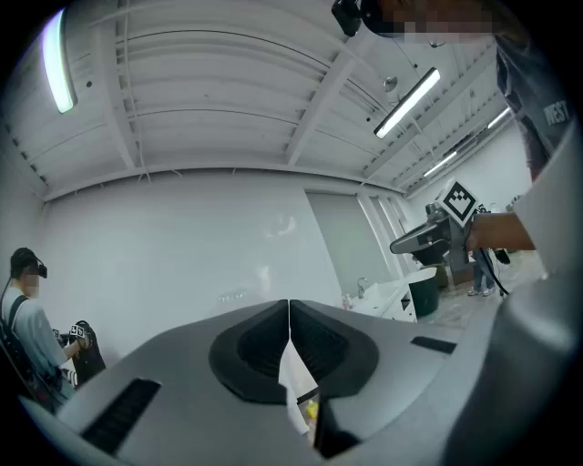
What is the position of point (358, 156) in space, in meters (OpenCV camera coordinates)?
(1.253, -1.404, 2.172)

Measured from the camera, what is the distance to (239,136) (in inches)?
51.81

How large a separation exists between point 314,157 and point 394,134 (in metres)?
1.588

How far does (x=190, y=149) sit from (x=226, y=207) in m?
0.809

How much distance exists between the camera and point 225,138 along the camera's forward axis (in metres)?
1.273

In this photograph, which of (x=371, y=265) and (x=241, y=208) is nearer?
(x=241, y=208)

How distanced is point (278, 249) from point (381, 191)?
353.1 cm

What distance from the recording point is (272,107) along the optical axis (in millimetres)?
1123

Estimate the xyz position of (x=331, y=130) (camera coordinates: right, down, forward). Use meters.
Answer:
(0.555, -1.377, 1.560)

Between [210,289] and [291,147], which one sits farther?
[291,147]

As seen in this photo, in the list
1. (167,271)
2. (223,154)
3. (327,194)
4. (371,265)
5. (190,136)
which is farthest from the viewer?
(327,194)

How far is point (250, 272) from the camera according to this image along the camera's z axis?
47.15 inches

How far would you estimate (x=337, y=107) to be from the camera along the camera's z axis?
125.3 centimetres

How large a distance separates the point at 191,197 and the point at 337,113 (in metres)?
1.952

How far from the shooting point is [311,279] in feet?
4.604

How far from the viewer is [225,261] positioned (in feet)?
3.770

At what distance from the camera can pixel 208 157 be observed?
128.8cm

